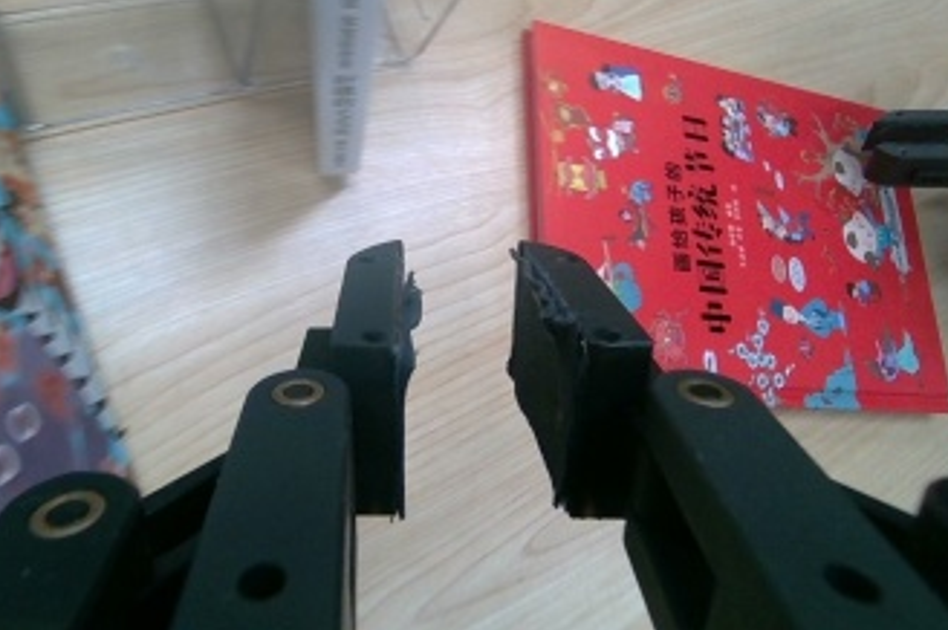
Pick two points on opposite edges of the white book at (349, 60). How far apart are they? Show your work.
Physical size ≈ 1.7 cm
Endpoints: (313, 60), (374, 60)
Size in the image = 374 - 313 = 61 px
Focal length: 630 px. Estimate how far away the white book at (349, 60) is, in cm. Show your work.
Distance = focal length · physical size / size in the image = 630 · 1.7 / 61 = 17.6 cm
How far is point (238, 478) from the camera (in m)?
0.060
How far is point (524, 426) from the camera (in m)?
0.257
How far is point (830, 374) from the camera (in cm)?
30.5
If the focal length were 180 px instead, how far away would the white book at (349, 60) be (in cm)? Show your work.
Distance = focal length · physical size / size in the image = 180 · 1.7 / 61 = 5.0 cm
